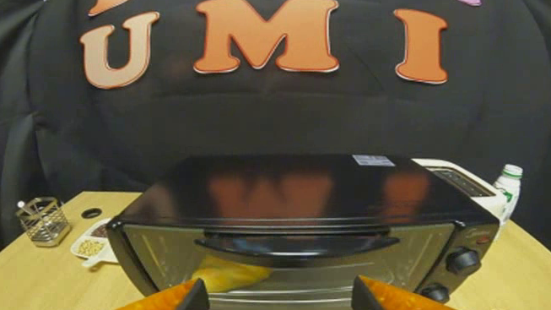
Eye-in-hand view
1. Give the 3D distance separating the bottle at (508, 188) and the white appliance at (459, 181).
11.9 centimeters
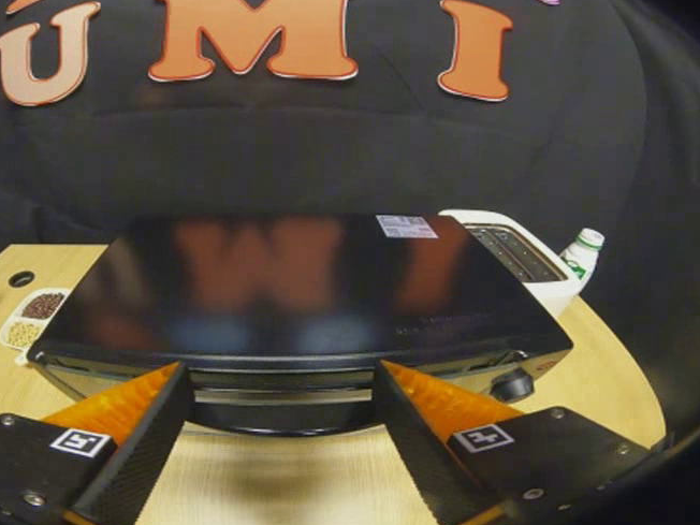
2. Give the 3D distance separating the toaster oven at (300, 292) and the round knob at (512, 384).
18.9 centimeters
